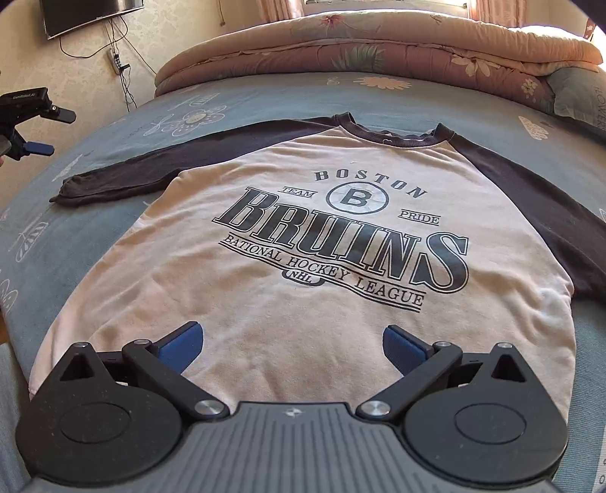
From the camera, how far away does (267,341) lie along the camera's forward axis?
0.178 m

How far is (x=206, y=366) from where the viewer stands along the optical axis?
0.173 m

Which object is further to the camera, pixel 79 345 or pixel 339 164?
pixel 339 164

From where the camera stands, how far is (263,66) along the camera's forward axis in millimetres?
849

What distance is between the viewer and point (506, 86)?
0.501 m

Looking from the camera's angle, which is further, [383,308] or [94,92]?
[94,92]

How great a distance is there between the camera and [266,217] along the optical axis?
0.875ft

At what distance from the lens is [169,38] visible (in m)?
1.478

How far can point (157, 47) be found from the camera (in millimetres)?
1428

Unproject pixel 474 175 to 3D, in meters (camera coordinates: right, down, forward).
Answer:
(0.214, -0.102, 0.275)

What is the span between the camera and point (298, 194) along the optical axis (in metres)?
0.291

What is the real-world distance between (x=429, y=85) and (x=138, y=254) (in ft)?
2.505

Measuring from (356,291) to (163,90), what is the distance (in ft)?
4.795

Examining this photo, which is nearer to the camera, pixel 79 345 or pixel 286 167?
pixel 79 345

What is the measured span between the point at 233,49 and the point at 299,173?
963 mm

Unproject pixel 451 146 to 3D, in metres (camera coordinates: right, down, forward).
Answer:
(0.215, -0.157, 0.318)

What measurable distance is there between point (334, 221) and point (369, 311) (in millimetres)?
92

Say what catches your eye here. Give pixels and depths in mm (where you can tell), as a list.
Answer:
- cream raglan shirt [303,303]: 194 mm
- folded pink quilt [378,49]: 647 mm
- pillow [579,95]
- wall TV [91,16]
